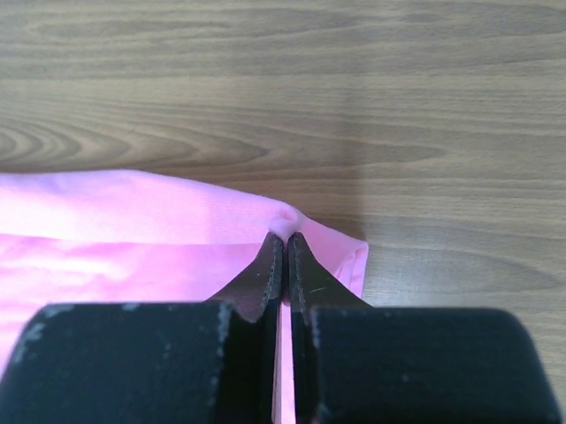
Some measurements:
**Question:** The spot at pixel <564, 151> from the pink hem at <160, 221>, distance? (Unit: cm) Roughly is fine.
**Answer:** About 27 cm.

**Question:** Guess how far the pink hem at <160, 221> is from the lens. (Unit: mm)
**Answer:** It's roughly 237 mm from the lens.

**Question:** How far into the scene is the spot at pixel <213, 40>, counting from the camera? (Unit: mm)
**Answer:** About 236 mm.

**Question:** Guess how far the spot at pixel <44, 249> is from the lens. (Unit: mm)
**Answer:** Close to 254 mm.

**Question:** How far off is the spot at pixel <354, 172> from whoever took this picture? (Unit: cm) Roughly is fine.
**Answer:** The depth is 22 cm.

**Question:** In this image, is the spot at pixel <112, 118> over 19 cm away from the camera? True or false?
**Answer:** True

